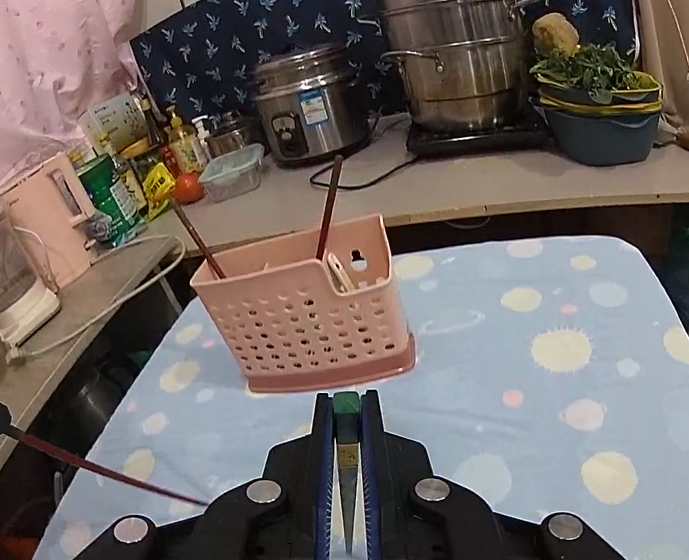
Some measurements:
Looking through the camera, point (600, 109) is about 54.4 centimeters away.
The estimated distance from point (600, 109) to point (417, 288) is 41.3 centimeters.
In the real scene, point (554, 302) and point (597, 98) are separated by 34.2 centimeters, point to point.
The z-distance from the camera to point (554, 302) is 43.6 centimeters.
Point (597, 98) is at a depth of 51.9 centimeters.
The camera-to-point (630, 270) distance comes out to 44.0 centimeters.
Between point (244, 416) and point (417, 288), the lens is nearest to point (244, 416).
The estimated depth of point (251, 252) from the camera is 43.1 centimeters.
